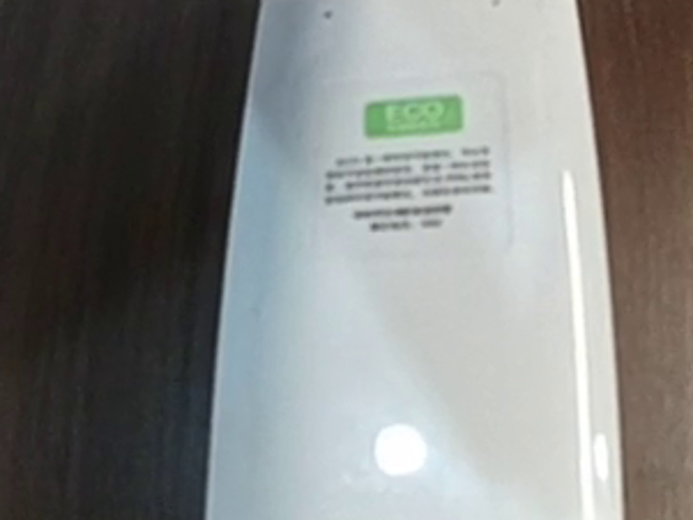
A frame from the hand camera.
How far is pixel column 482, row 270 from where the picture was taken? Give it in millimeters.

Estimated at 103 millimeters.

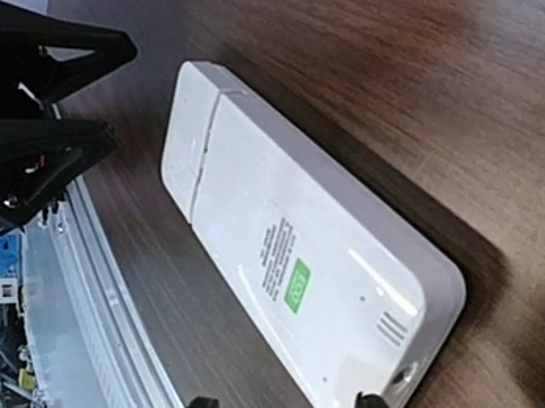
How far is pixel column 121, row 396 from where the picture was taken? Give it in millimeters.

Estimated at 350 millimeters.

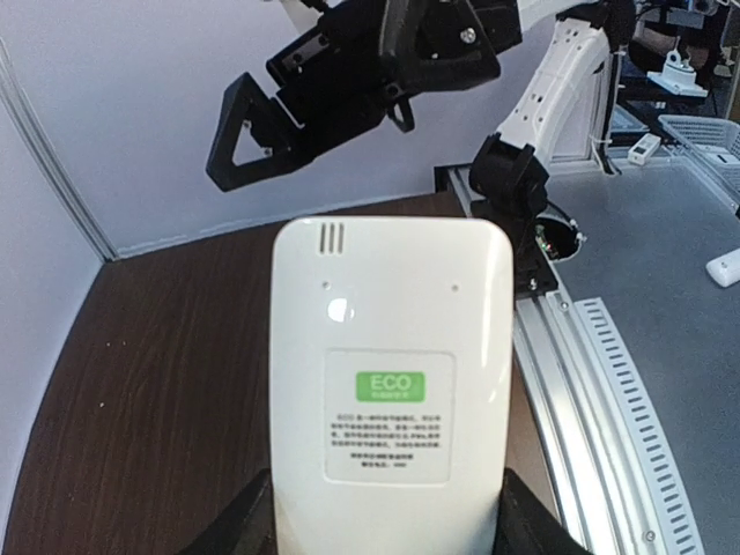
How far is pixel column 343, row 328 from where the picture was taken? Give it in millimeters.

Estimated at 84 millimeters.

